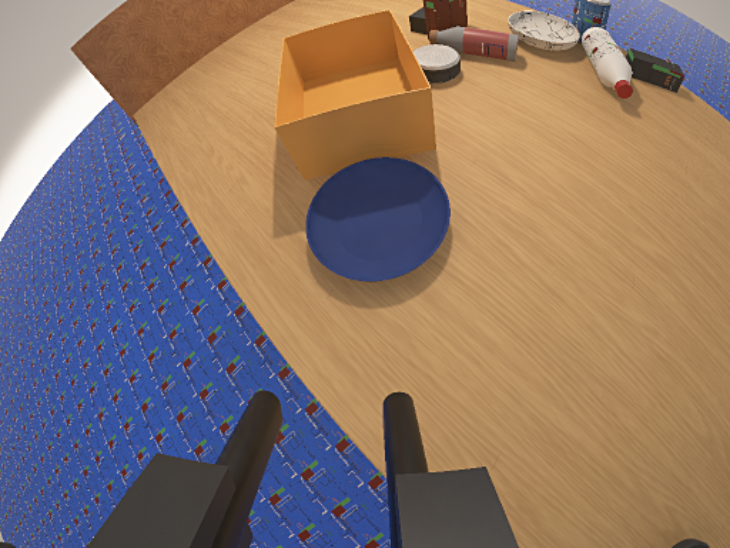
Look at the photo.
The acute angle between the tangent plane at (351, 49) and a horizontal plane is 90 deg.
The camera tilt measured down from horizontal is 64 deg.
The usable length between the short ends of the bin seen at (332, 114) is 26 cm.
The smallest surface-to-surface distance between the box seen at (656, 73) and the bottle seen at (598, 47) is 2 cm.
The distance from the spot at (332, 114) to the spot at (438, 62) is 24 cm.
